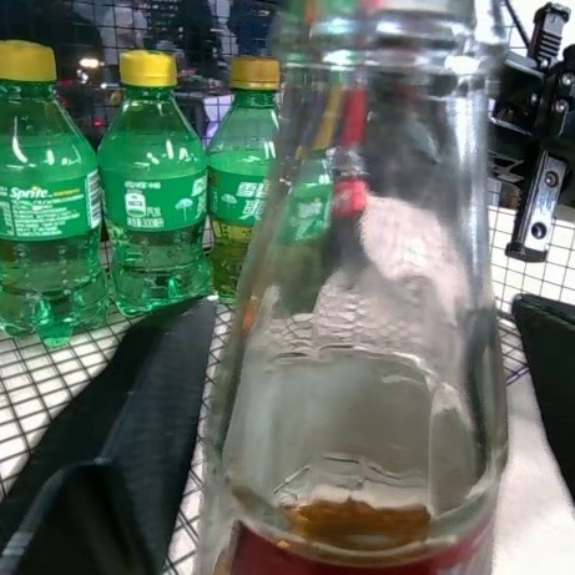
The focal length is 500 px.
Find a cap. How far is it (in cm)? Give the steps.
Location: (13, 60)
Endpoints: (20, 40), (20, 80)
Size in the image = 80 - 40 = 40 px
Real size: about 1.8 cm
Depth = focal length * real size / size in the image = 500 * 1.8 / 40 = 22.5 cm
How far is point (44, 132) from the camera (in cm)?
24.6
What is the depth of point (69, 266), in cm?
26.8
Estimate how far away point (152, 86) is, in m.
0.262
